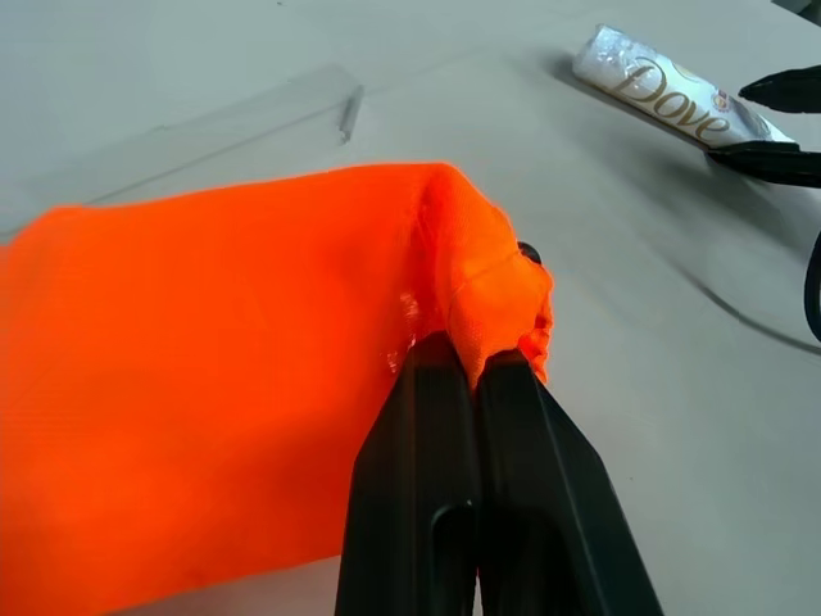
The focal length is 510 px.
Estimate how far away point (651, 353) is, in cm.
21.3
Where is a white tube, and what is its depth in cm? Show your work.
Location: (622, 67)
Endpoints: (585, 47), (759, 139)
Apparent span = sqrt((759 - 585)**2 + (139 - 47)**2) = 197 px
Actual span ~ 12.3 cm
Distance = focal length * actual span / apparent span = 510 * 12.3 / 197 = 31.8 cm
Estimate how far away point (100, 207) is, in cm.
19.9
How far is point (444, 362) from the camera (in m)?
0.073
